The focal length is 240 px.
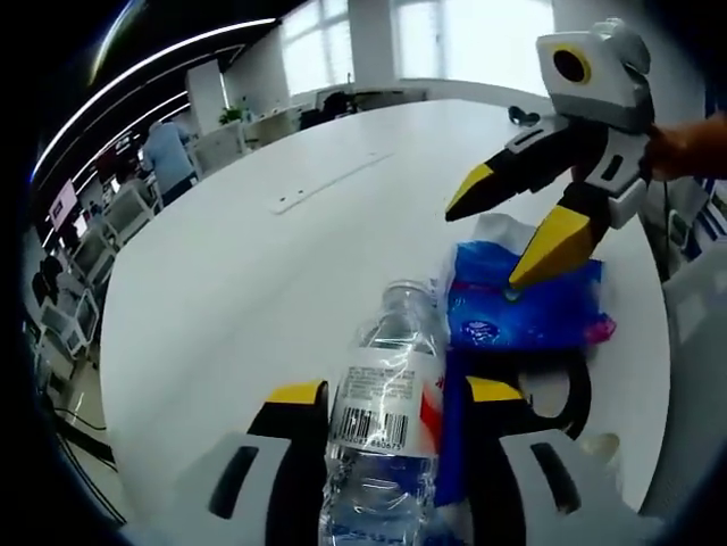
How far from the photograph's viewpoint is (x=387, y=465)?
7.8 cm

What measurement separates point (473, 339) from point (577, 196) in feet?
0.32

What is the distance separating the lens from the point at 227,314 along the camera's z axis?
214mm

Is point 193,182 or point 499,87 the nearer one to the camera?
point 193,182

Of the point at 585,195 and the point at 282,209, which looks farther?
the point at 282,209

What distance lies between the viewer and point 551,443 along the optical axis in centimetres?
4.9

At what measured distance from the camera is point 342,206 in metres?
0.33

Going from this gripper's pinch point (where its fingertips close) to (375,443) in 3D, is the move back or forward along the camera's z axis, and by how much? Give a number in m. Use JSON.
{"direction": "back", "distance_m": 0.043}

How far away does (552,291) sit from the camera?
0.468 ft

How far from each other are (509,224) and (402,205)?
0.19 m

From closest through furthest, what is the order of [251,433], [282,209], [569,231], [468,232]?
1. [251,433]
2. [569,231]
3. [468,232]
4. [282,209]

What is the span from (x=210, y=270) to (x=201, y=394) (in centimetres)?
18.0

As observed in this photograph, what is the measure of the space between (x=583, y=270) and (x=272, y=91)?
531.3cm

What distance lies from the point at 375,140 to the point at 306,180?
0.26 meters

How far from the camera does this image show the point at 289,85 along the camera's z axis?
293.6 centimetres

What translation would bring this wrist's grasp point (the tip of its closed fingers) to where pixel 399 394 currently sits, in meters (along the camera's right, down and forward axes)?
(0.008, -0.002, -0.029)

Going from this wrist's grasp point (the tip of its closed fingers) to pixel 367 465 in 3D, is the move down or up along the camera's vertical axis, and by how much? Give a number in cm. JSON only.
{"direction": "down", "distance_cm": 2.7}

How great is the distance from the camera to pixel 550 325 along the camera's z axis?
0.13 metres

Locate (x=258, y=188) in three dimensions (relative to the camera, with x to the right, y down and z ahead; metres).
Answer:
(-0.275, -0.195, 0.433)

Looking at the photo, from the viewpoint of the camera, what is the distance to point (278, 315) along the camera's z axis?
0.688 feet

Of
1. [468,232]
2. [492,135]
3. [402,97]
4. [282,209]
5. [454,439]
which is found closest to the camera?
[454,439]

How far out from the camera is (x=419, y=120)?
0.74m

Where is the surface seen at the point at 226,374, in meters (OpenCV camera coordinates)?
(-0.144, 0.085, 0.168)

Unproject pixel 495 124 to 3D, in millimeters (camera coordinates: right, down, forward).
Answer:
(426, -610, 731)

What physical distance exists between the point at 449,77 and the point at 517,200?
243.3 cm

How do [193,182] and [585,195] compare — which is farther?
[193,182]

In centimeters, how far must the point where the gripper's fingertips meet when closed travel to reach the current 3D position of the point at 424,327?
3.4
